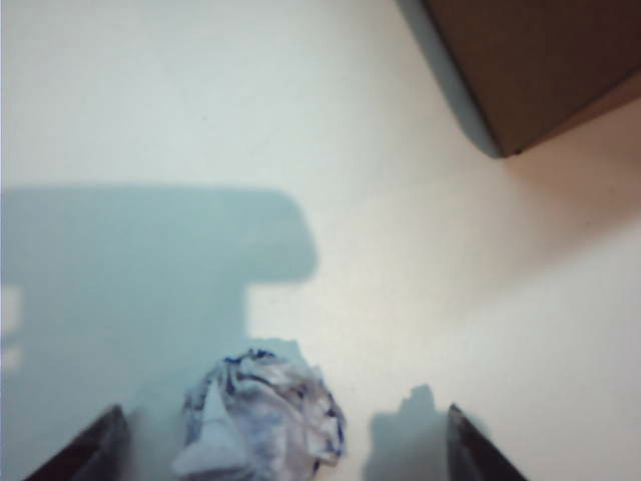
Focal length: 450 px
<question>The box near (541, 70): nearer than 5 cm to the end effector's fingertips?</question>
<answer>nope</answer>
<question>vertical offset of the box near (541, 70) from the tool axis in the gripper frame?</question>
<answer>up: 6.4 cm</answer>
